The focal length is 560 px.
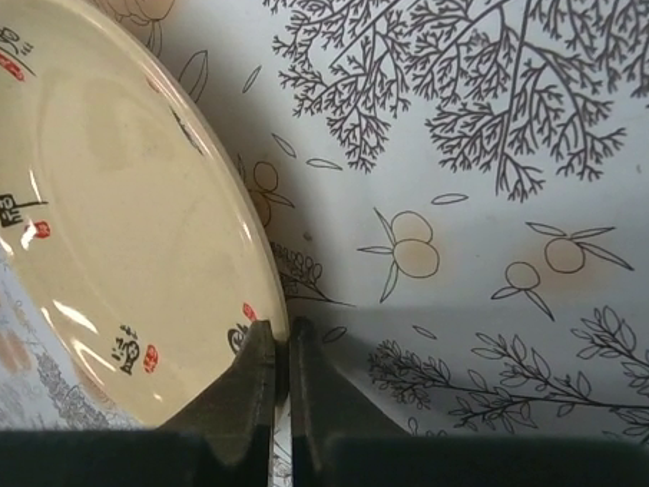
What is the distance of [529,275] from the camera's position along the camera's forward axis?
10.4cm

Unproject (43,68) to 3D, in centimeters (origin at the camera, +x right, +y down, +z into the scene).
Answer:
(-8.7, -5.4, 17.0)

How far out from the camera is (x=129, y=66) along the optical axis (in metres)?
0.148

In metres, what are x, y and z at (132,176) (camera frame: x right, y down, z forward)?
(-0.060, -0.021, 0.172)

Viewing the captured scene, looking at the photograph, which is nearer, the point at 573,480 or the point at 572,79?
the point at 573,480

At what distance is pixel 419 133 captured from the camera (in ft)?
0.354

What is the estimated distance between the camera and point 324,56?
115 mm

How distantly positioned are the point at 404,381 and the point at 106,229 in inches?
4.70

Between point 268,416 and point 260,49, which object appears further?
point 260,49

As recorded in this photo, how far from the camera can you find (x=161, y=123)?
15.4 centimetres

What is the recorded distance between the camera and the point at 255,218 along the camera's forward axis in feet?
0.386

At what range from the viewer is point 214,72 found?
0.450 feet

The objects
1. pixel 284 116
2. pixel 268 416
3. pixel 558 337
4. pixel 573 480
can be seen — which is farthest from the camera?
pixel 284 116

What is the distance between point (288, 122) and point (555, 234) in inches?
2.42

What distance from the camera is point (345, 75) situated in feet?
0.372

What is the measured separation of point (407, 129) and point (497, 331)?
0.044 m

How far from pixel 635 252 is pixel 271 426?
6.3 cm

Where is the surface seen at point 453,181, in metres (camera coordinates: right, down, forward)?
(0.024, -0.012, 0.107)

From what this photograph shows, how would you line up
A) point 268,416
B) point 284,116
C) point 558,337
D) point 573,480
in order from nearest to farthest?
1. point 573,480
2. point 268,416
3. point 558,337
4. point 284,116

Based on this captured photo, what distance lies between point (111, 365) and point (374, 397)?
118mm

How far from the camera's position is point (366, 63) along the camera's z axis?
0.110 meters

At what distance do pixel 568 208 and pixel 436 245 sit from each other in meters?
0.027

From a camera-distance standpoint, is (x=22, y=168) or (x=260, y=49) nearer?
(x=260, y=49)
